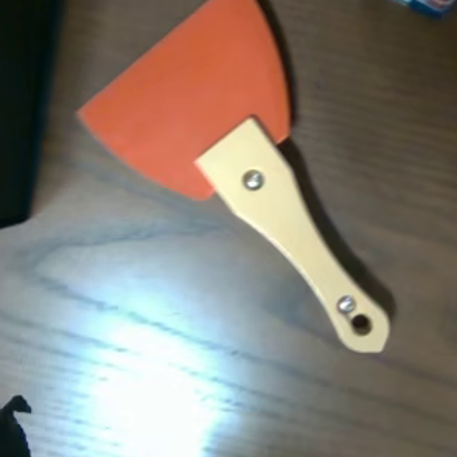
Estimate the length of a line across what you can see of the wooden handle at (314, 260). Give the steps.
True span: about 12.9 cm
Edges: (224, 139), (381, 349)
Apparent span = sqrt((381 - 224)^2 + (349 - 139)^2) = 262 px
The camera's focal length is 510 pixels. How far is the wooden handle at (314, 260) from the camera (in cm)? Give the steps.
Depth = focal length * true span / apparent span = 510 * 12.9 / 262 = 25.1 cm
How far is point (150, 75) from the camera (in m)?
0.24
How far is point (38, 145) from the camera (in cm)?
25.3
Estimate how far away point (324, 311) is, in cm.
26.5
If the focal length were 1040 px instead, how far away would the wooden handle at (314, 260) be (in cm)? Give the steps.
Depth = focal length * true span / apparent span = 1040 * 12.9 / 262 = 51.2 cm
